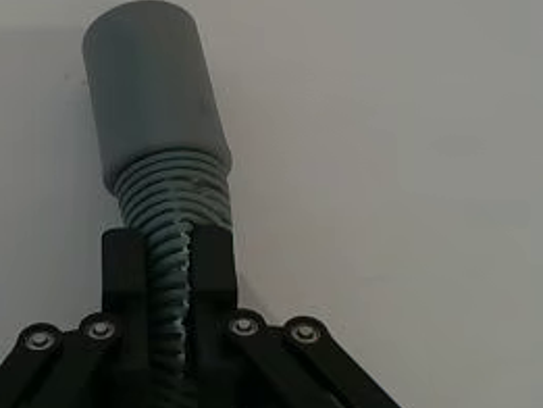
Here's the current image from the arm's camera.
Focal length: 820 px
depth of the spot at pixel (x=508, y=198): 0.20 metres
depth to the spot at pixel (x=281, y=302): 0.18 metres
the spot at pixel (x=442, y=286) z distance from camera: 0.19 metres
lens-to-spot at pixel (x=113, y=386) distance: 0.15 metres
distance camera to the spot at pixel (x=356, y=294): 0.19 metres
the spot at pixel (x=132, y=61) depth: 0.18 metres
estimated depth of the spot at pixel (x=435, y=404): 0.18 metres
distance between the spot at pixel (x=356, y=294) and the spot at pixel (x=132, y=61): 0.07 metres
